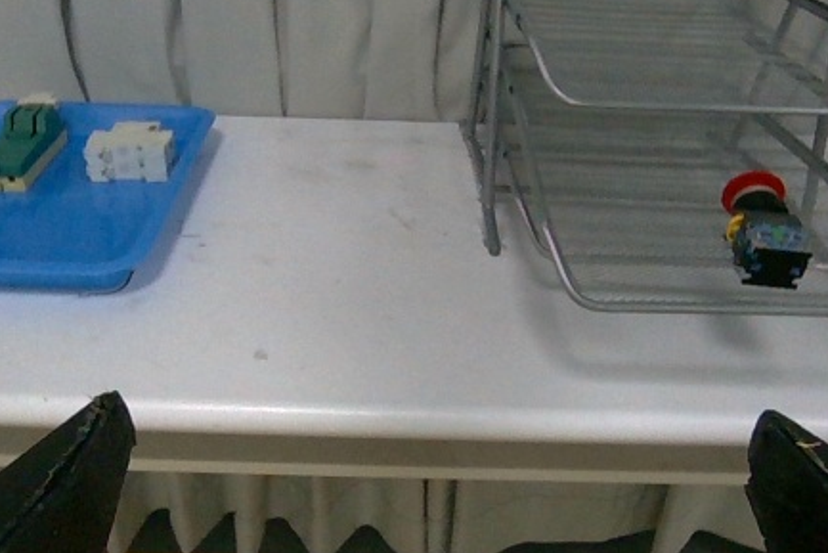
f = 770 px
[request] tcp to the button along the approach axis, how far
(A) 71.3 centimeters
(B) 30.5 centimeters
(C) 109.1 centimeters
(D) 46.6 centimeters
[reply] (B)
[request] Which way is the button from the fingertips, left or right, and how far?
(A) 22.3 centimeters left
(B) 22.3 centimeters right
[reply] (B)
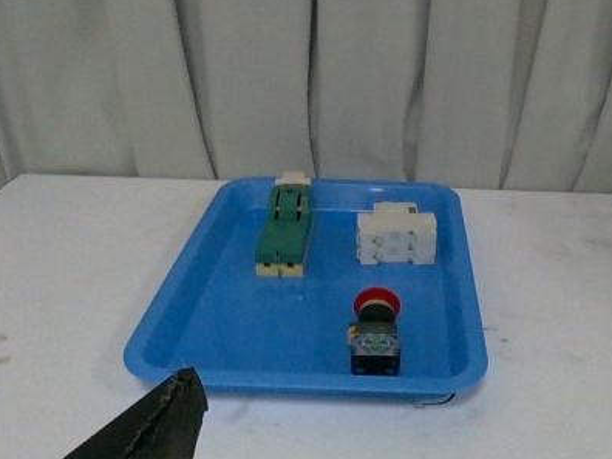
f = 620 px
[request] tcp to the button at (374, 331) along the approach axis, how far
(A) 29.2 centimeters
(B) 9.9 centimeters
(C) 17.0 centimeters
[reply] (A)
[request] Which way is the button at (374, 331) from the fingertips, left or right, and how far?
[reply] 1.8 centimeters left
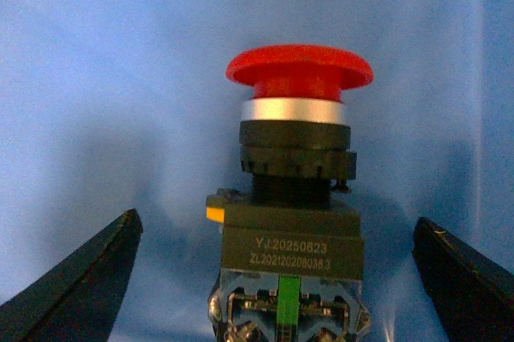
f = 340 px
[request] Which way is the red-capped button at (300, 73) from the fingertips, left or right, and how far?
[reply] 0.5 centimeters right
